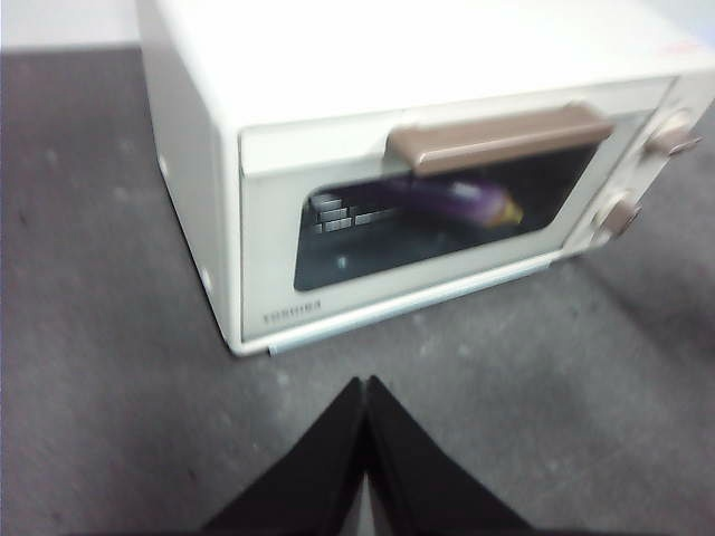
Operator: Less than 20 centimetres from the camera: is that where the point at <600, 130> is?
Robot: no
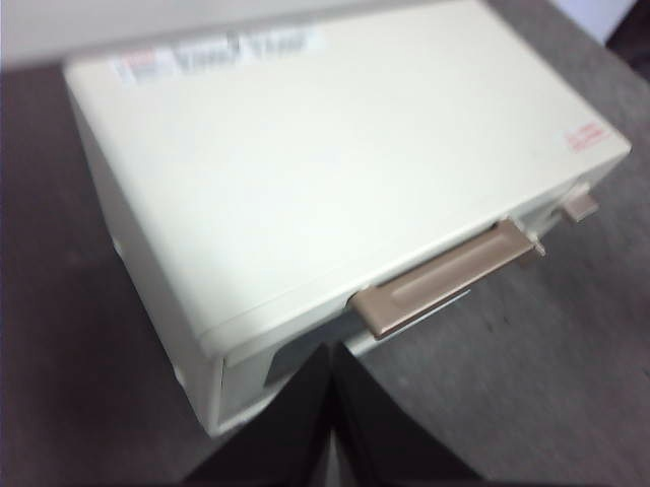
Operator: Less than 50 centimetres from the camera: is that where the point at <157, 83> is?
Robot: yes
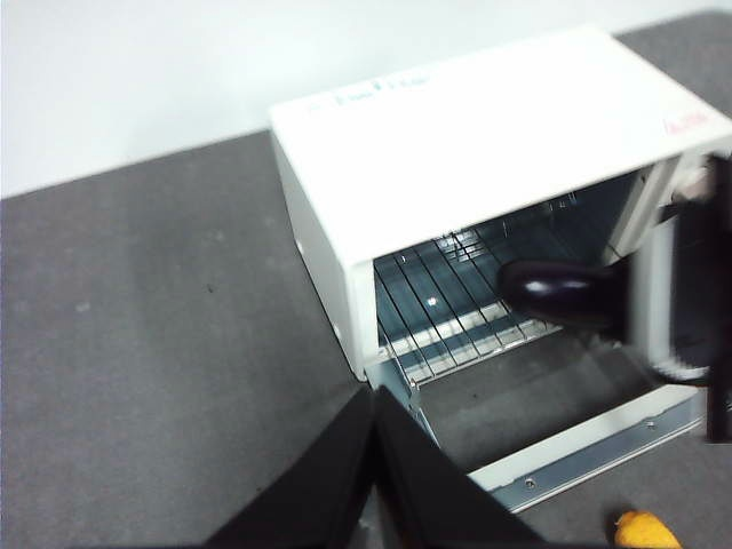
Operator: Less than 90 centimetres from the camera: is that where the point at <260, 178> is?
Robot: yes
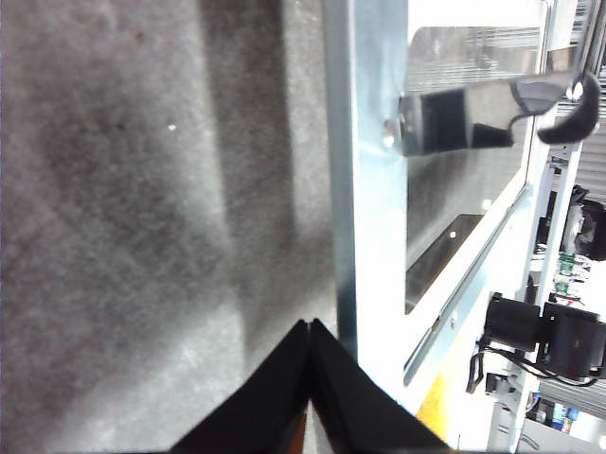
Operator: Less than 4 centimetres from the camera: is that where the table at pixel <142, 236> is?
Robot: no
